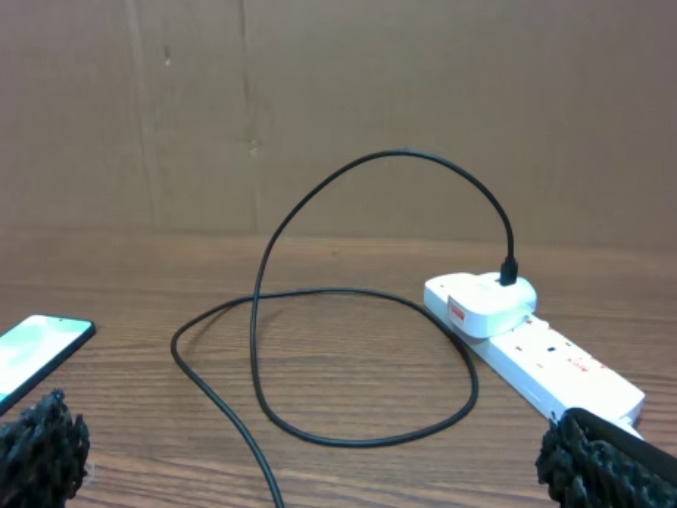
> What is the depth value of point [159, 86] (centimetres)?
58.9 cm
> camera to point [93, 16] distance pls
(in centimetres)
56.2 cm
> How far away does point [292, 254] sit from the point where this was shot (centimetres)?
59.4 cm
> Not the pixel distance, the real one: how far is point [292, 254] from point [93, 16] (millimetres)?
372 mm
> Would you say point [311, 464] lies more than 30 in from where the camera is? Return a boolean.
False
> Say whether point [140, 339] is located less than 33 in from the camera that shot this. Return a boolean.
True
